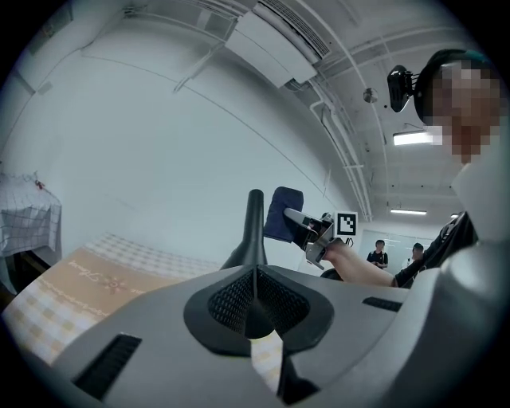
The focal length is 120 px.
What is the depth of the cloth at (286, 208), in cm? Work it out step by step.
Real size ≈ 14.4 cm
Opposite edges: (278, 239), (291, 189)
Size in the image = sqrt((291 - 278)^2 + (239 - 189)^2) = 52 px
Distance = focal length * real size / size in the image = 120 * 14.4 / 52 = 33.2 cm
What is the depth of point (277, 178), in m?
1.444
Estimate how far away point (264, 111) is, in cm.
128.4
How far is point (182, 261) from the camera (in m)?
0.766
